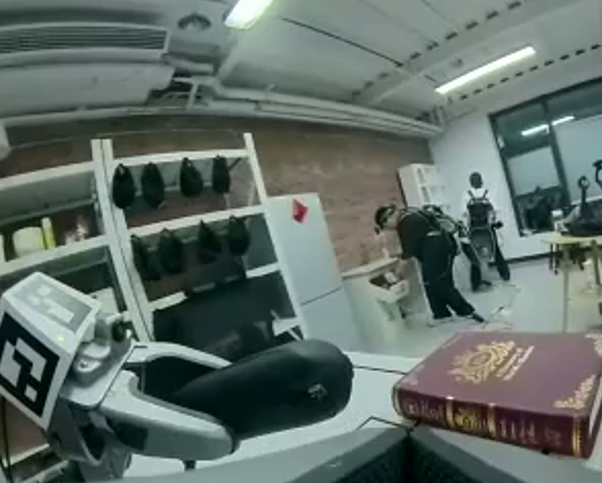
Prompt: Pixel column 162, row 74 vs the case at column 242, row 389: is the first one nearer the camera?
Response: No.

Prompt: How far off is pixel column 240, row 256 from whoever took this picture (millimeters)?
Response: Approximately 1962 mm.

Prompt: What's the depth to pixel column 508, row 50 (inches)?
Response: Approximately 100.9 in.

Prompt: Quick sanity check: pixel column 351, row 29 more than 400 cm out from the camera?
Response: No.

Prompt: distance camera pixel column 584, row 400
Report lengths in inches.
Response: Approximately 5.6 in.

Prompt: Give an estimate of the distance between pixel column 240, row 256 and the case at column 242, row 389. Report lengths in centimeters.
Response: Approximately 180.1 cm.

